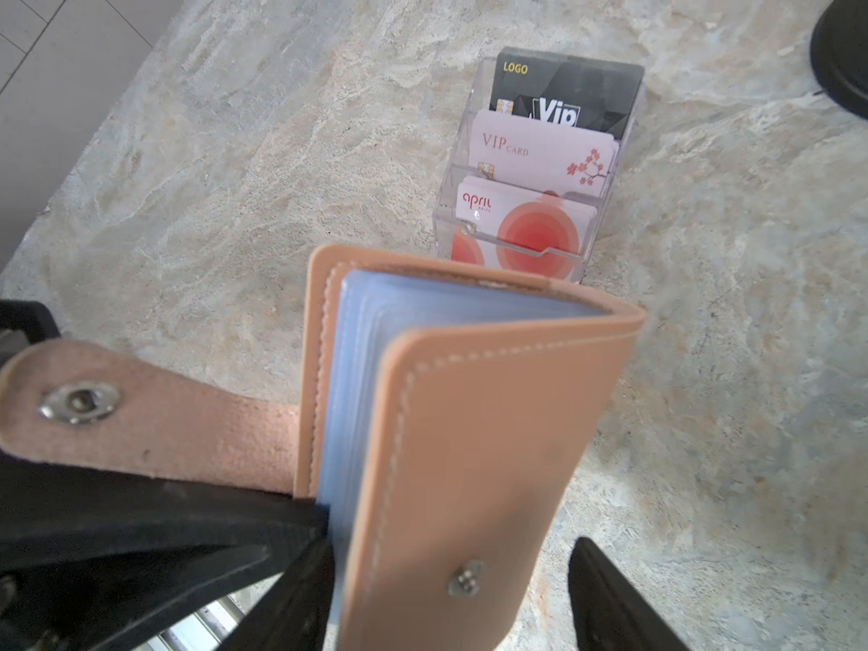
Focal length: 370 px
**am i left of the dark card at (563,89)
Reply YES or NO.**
YES

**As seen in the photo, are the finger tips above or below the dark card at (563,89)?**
below

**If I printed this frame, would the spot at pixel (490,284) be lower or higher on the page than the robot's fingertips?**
higher

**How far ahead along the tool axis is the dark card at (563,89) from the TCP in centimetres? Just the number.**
20.5

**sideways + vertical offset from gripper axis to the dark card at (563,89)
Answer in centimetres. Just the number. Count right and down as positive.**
6.9, -11.9

